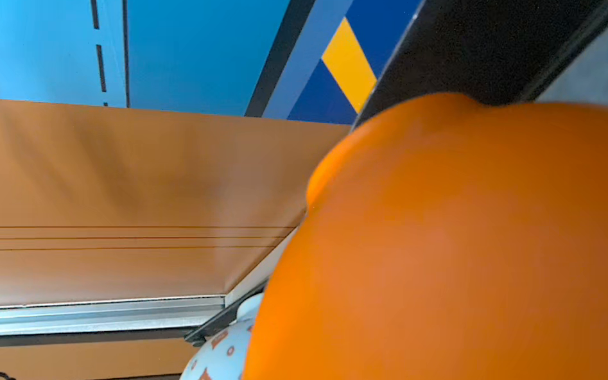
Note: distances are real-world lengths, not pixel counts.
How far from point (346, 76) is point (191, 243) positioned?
308 millimetres

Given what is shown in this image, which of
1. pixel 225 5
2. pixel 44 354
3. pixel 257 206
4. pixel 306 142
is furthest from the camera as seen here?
pixel 44 354

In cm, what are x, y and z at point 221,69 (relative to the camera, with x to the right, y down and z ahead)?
(-4.1, -5.5, 20.5)

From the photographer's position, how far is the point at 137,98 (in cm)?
21.7

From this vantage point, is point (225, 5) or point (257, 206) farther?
point (257, 206)

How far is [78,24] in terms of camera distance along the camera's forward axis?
6.55 inches

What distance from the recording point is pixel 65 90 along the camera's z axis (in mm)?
203

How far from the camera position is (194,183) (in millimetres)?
324

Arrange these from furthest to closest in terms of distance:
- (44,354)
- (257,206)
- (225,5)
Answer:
(44,354) → (257,206) → (225,5)

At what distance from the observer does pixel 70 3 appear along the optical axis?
0.157 meters

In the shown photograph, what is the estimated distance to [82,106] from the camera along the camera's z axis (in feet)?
0.712

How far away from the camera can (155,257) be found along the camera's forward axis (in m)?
0.507

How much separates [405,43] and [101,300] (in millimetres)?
733

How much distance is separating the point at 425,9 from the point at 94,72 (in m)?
0.157

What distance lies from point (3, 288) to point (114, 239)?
10.43 inches

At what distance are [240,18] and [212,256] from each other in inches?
15.28

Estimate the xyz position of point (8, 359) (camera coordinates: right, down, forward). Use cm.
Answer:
(-48.7, 25.9, 68.0)

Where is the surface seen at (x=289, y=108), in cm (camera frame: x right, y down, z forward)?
(-1.0, -4.4, 24.5)

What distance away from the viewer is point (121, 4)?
0.161 meters

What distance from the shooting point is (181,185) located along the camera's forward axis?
32.4 centimetres

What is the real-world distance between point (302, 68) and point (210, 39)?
0.160 ft
